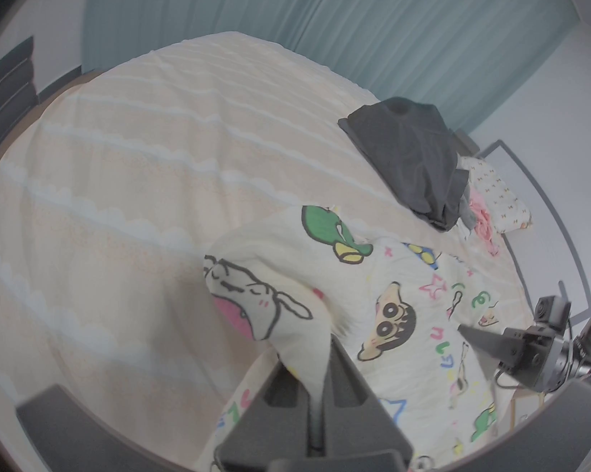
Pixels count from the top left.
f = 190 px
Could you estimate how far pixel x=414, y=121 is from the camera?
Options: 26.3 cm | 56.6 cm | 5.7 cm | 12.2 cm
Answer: 26.3 cm
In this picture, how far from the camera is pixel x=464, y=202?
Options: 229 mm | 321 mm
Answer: 321 mm
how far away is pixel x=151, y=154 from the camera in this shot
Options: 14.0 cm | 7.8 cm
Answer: 14.0 cm
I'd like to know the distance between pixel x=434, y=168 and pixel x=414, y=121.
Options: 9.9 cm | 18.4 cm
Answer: 9.9 cm
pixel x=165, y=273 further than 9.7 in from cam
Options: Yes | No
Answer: No
